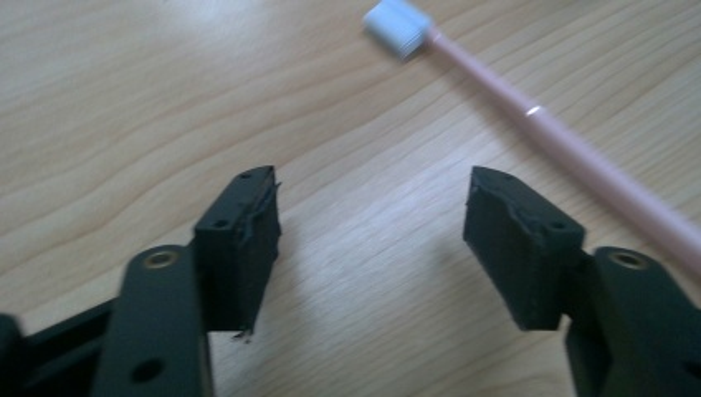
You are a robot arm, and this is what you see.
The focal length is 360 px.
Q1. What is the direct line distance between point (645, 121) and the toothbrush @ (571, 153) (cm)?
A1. approx. 3.7 centimeters

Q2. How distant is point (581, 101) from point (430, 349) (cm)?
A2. approx. 11.6 centimeters

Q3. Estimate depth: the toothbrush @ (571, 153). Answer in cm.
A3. approx. 13.3 centimeters

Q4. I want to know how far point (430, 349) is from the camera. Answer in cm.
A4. approx. 10.4 centimeters

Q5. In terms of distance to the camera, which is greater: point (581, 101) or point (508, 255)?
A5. point (581, 101)

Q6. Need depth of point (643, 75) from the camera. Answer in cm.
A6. approx. 15.0 centimeters

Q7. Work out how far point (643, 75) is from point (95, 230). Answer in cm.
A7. approx. 22.0 centimeters

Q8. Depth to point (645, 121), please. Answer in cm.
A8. approx. 14.0 centimeters

